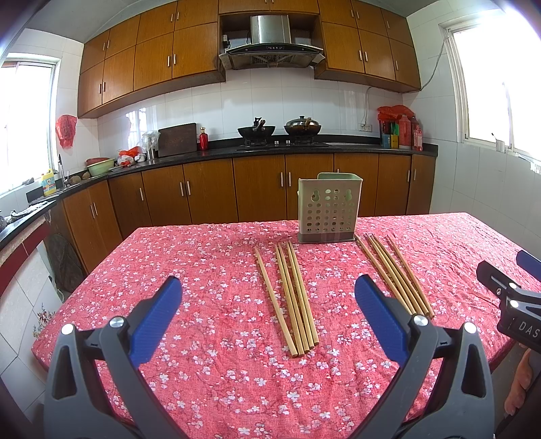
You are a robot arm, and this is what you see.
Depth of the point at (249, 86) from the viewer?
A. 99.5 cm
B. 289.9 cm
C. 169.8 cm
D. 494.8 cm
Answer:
C
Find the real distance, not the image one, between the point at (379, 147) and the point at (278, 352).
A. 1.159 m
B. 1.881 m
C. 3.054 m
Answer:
B
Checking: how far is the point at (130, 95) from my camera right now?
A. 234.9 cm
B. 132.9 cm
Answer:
B
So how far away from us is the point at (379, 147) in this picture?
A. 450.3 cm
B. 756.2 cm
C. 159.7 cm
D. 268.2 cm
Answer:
C
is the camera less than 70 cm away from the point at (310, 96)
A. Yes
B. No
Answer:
B
